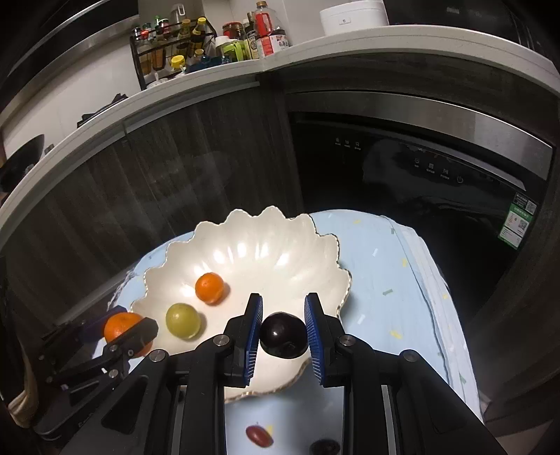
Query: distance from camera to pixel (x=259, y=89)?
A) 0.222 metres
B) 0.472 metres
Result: B)
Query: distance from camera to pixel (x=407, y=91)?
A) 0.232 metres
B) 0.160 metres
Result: A)
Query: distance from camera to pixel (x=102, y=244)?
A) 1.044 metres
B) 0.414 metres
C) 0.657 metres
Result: B)
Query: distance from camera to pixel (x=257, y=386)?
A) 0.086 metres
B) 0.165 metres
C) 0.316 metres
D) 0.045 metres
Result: B)
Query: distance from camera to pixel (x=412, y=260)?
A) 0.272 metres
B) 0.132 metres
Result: A)
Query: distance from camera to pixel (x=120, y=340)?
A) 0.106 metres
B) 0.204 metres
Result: A)
